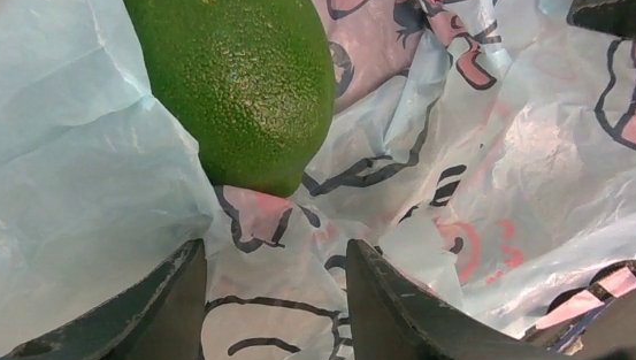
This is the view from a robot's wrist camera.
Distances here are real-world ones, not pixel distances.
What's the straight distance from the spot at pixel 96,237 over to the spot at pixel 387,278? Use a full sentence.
The straight-line distance between the spot at pixel 96,237 and the spot at pixel 387,278 is 8 cm.

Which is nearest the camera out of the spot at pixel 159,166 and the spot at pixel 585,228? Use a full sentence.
Comparing how far the spot at pixel 159,166 and the spot at pixel 585,228 are from the camera, the nearer is the spot at pixel 159,166.

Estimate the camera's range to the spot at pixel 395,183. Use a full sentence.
The camera is separated from the spot at pixel 395,183 by 20 cm.

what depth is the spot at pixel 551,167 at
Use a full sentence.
From the look of it, the spot at pixel 551,167 is 20 cm from the camera.

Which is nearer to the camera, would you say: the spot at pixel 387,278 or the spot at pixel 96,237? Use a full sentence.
Between the spot at pixel 387,278 and the spot at pixel 96,237, the lens is nearest to the spot at pixel 387,278.

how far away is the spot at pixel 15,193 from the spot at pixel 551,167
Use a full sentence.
Taking depth into account, the spot at pixel 551,167 and the spot at pixel 15,193 are 18 cm apart.

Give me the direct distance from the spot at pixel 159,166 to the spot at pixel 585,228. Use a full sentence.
A straight line from the spot at pixel 159,166 to the spot at pixel 585,228 would be 16 cm long.

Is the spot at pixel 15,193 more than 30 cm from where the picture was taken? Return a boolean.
false

